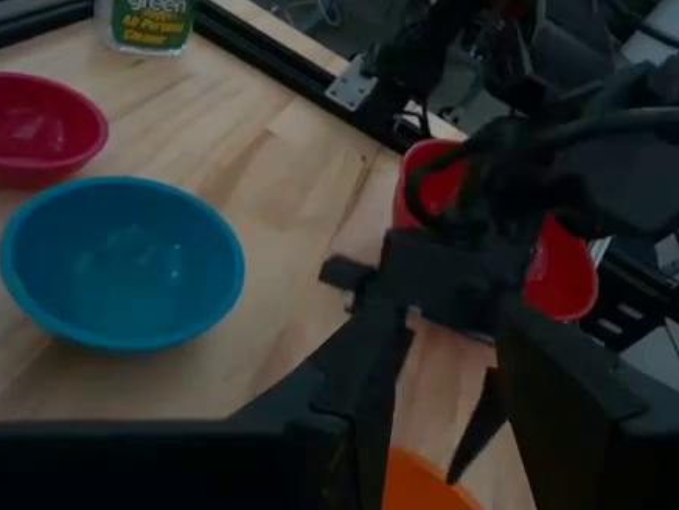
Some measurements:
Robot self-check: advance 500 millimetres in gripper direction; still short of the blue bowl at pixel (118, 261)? No.
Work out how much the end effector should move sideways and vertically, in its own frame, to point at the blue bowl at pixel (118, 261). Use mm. left 244, then down 102
